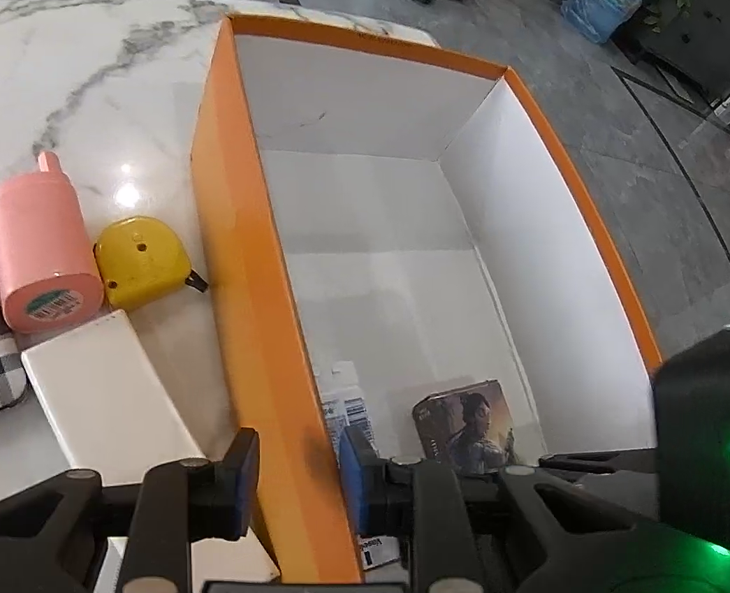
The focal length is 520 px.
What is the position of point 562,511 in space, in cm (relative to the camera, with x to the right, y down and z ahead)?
(3.8, 3.9, 8.7)

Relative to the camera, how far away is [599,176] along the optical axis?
144.4 centimetres

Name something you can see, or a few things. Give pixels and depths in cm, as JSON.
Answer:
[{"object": "white box", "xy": [107, 394], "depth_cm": 22.2}, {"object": "picture card box", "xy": [463, 421], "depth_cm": 30.6}, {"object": "white Vaseline bottle", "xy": [351, 408], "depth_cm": 27.3}, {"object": "yellow tape measure", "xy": [137, 262], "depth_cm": 27.1}, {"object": "pink flask", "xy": [41, 247], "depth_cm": 21.7}]

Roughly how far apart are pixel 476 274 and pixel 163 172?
24.5cm

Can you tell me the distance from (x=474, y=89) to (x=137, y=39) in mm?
286

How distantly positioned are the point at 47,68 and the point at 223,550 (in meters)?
0.37

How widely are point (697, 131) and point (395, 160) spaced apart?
2.75 metres

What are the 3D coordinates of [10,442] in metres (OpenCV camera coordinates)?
(-0.180, 0.075, 0.215)

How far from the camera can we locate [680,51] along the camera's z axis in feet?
7.50

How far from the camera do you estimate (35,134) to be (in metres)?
0.30

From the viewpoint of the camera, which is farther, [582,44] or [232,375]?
[582,44]

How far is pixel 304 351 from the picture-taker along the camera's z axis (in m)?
0.18

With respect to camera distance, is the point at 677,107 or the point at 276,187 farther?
the point at 677,107

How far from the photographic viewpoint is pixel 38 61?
1.087 feet

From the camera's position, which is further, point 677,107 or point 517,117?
point 677,107

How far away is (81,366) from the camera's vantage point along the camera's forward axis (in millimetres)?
222

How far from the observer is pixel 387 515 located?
0.11m

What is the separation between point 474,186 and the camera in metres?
0.41
